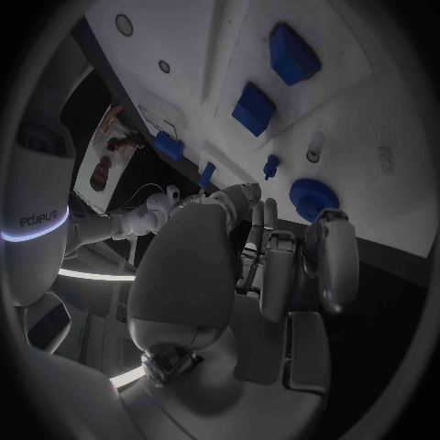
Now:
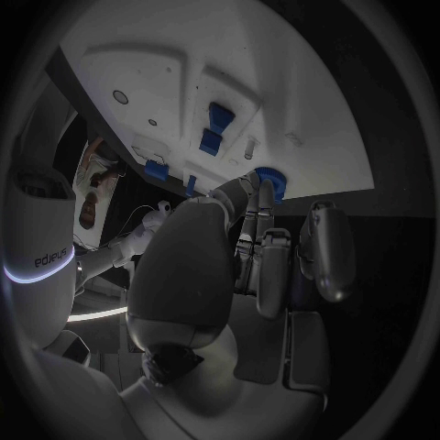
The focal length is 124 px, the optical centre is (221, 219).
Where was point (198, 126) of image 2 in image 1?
[237, 75]
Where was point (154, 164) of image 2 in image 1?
[166, 137]
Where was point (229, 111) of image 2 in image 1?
[313, 52]
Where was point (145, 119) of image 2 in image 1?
[154, 61]
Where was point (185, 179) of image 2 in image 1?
[201, 165]
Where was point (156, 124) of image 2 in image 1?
[169, 70]
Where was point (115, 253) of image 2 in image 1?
[115, 225]
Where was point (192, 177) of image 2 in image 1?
[210, 165]
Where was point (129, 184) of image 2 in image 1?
[146, 157]
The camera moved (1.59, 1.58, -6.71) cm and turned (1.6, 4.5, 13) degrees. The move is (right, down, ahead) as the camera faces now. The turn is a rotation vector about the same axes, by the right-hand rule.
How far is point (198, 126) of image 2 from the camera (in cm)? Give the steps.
Same point in image 1: (237, 75)
Lens distortion: too large to triangulate
Depth by eye ≈ 12.6 cm
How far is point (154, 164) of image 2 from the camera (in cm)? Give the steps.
Same point in image 1: (166, 137)
Lens distortion: too large to triangulate
Depth by eye ≈ 27.6 cm
